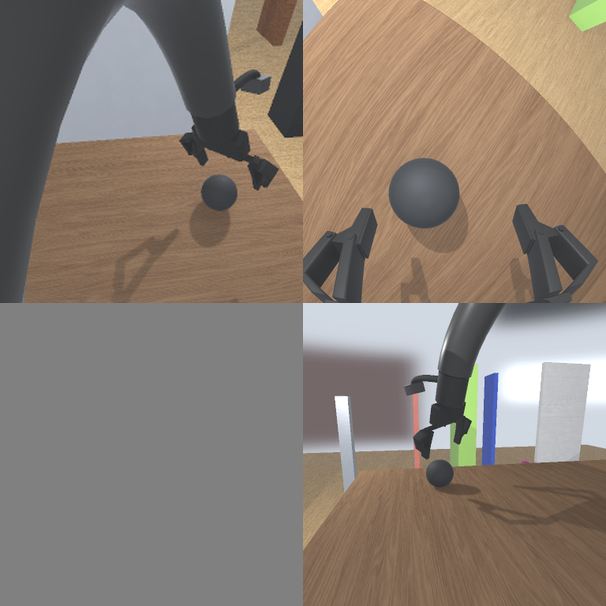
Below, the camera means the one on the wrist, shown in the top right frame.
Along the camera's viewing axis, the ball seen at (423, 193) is 15.5 cm out.
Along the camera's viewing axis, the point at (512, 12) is 101.1 cm out.
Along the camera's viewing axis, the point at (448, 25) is 20.8 cm out.
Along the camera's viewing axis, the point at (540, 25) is 106.6 cm out.
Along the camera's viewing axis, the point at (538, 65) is 108.6 cm out.
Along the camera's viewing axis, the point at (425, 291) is 23.7 cm out.
